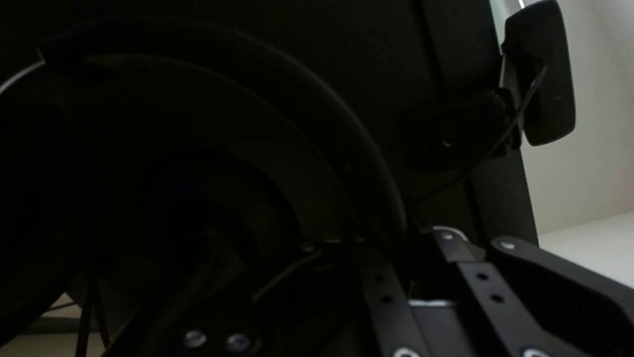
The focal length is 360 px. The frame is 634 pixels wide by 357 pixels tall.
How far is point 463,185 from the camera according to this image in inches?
10.09

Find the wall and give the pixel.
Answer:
(599, 148)

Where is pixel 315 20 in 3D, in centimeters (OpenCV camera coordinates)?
(-0.1, -9.0, 20.5)

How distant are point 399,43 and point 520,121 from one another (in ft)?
0.281

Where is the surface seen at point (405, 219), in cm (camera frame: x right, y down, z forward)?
(3.3, 1.5, 13.6)

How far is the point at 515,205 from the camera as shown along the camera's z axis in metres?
0.273

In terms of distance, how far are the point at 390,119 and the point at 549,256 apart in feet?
0.431

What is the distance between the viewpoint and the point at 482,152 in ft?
0.702

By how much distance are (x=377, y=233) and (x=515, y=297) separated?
5.3 centimetres

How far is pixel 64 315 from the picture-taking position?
0.457m

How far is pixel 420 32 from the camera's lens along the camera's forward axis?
0.212 m

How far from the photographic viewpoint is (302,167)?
0.223 m

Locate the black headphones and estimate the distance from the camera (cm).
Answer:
(341, 134), 12.4 cm

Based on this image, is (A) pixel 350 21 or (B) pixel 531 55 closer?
(A) pixel 350 21

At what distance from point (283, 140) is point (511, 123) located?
0.429ft

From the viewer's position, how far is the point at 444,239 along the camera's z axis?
12.6cm

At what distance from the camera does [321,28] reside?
206mm

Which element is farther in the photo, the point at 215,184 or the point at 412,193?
the point at 412,193

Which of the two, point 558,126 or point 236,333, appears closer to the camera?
point 236,333
